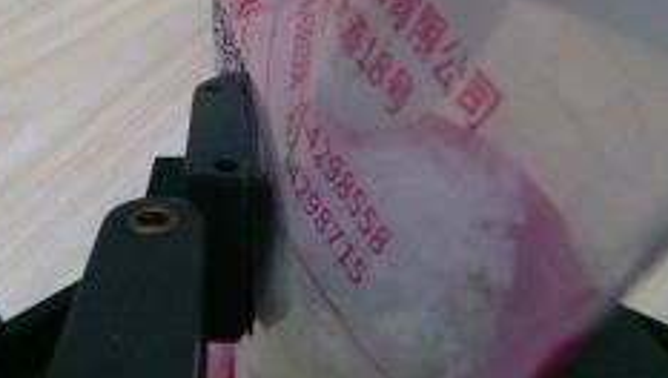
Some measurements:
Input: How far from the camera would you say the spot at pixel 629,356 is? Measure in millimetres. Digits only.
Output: 61
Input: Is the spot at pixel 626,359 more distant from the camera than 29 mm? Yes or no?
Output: Yes.
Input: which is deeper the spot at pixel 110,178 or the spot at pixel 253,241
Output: spot at pixel 110,178
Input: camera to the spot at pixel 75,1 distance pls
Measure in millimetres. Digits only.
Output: 177
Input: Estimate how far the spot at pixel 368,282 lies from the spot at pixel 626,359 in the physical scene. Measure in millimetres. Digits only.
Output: 24
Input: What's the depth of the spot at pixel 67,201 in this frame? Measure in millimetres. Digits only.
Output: 144
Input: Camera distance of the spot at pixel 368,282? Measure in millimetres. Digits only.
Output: 66
